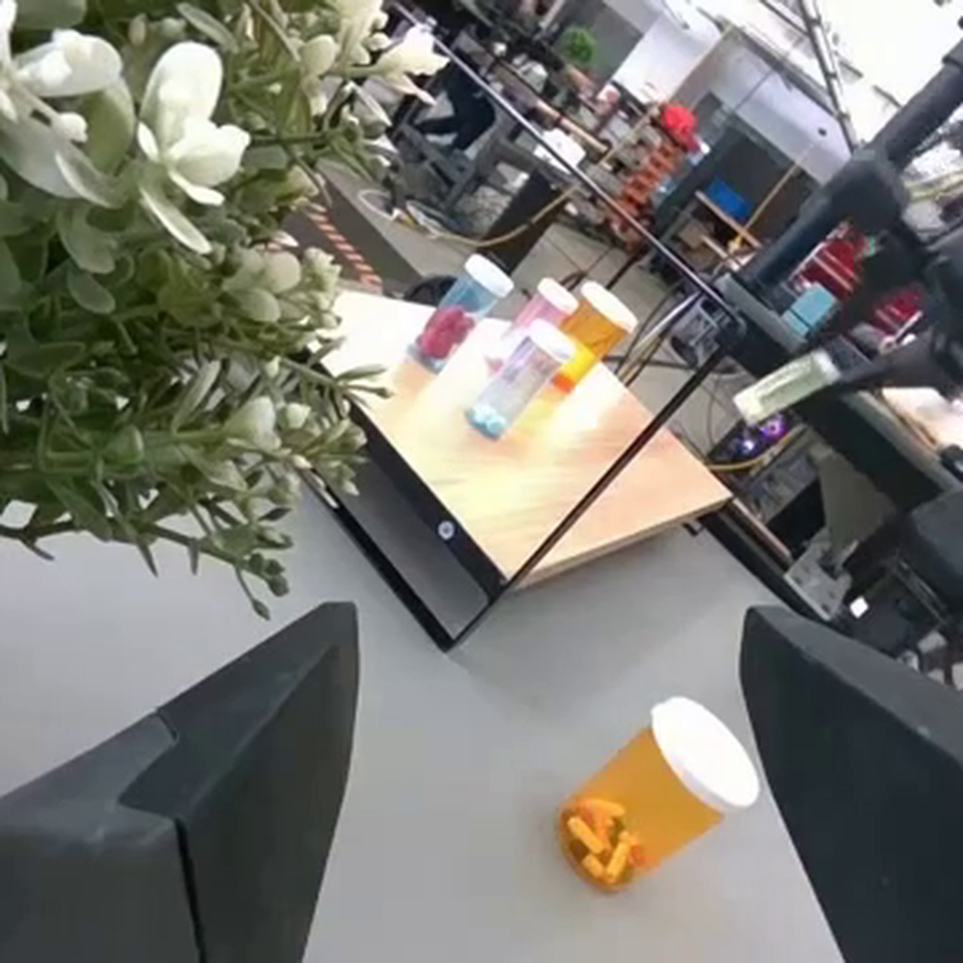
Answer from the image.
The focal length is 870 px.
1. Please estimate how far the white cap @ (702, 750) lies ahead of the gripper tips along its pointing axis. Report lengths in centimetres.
15.0 centimetres
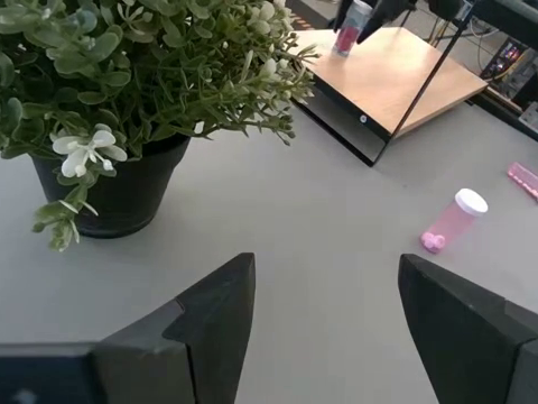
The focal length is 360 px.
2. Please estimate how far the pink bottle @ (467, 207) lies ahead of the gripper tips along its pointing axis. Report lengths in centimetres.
17.9 centimetres
